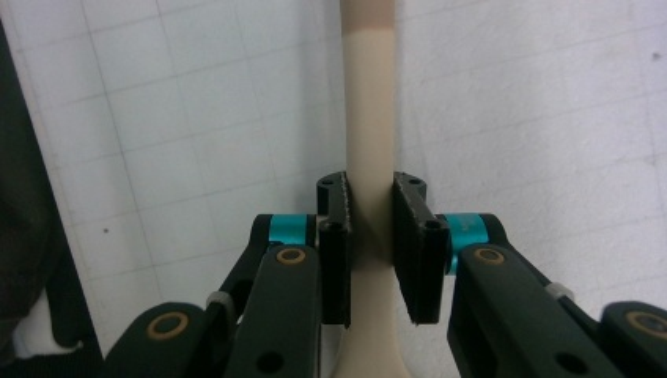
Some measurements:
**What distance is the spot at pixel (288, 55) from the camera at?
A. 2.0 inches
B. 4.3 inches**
B

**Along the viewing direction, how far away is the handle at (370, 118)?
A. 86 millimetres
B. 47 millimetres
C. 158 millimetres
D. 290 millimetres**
A

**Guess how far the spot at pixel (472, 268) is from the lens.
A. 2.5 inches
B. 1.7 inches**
A

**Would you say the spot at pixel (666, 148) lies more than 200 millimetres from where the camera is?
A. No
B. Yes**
A

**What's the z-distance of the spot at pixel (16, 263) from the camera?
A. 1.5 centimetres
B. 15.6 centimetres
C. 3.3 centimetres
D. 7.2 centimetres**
B

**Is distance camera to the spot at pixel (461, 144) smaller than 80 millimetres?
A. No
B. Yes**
A

